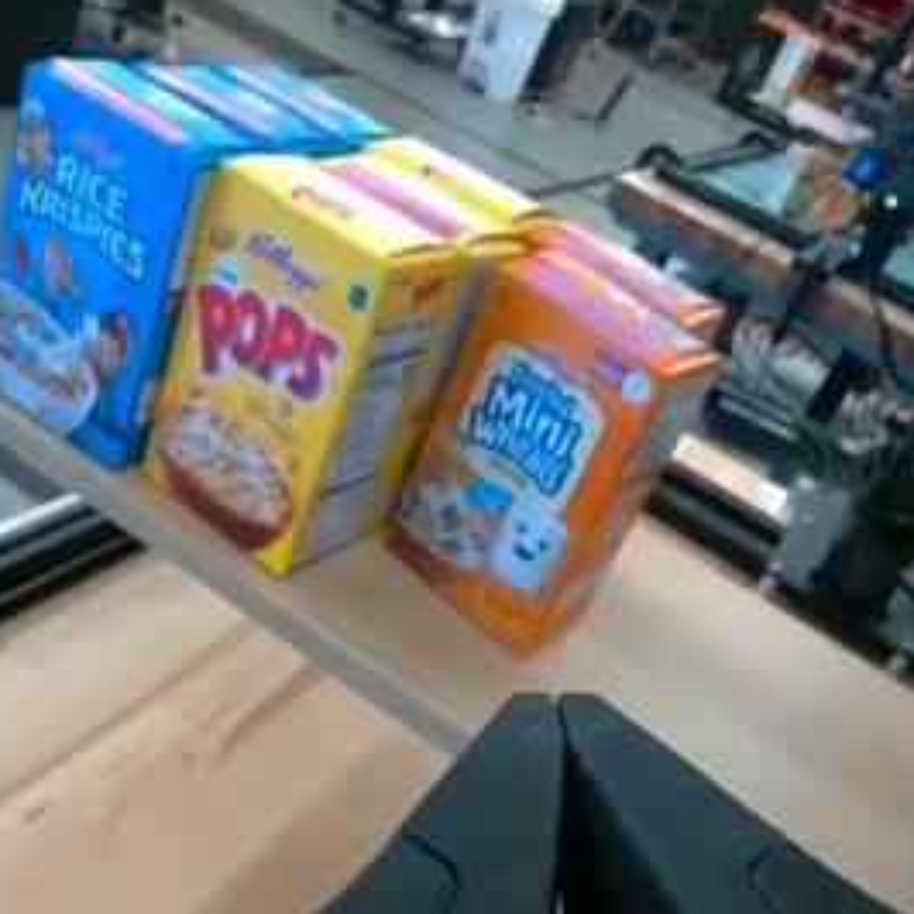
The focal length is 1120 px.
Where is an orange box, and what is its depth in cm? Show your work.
Location: (651, 286)
Edges: (546, 227), (718, 322)
Size in pixels = sqrt((718 - 546)**2 + (322 - 227)**2) = 196 px
Physical size ~ 7.3 cm
Depth = focal length * physical size / size in pixels = 1120 * 7.3 / 196 = 41.7 cm
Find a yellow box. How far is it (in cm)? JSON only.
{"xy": [414, 152], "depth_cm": 43.2}
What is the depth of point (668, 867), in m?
0.07
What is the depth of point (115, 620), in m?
0.56
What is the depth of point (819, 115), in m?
1.98
